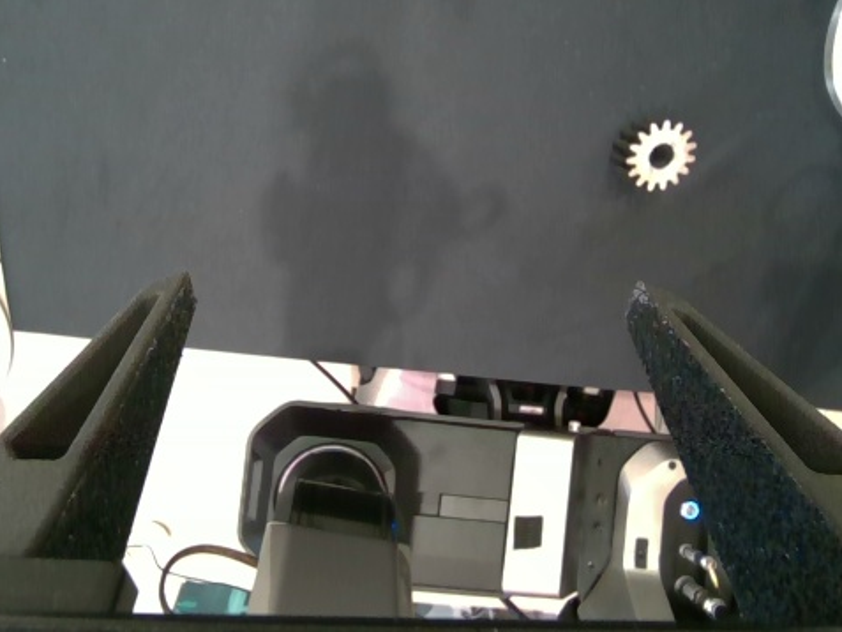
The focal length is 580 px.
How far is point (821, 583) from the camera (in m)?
0.071
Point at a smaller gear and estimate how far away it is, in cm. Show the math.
Location: (655, 149)
Endpoints: (621, 165), (695, 147)
Size in the image = sqrt((695 - 621)^2 + (165 - 147)^2) = 76 px
Physical size ≈ 4.5 cm
Distance = focal length * physical size / size in the image = 580 * 4.5 / 76 = 34.3 cm
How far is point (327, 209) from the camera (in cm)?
38.4
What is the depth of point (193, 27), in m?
0.340
